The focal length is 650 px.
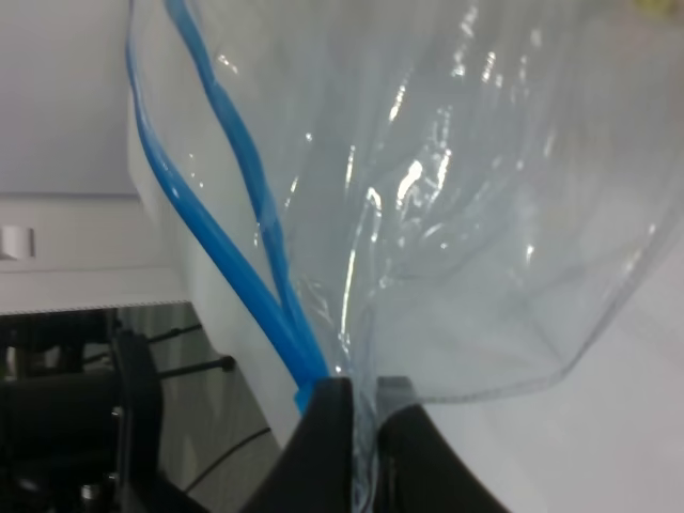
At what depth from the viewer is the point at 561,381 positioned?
0.192 m

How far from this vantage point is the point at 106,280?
3.590ft

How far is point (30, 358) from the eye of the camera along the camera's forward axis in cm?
211.6

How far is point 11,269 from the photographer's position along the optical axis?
1.048 metres

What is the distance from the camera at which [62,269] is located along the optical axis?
107.4cm

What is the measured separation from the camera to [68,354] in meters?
2.113

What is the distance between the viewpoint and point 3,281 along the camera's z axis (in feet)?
3.429

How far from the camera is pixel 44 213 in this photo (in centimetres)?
97.2

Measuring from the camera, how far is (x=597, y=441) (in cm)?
10.0
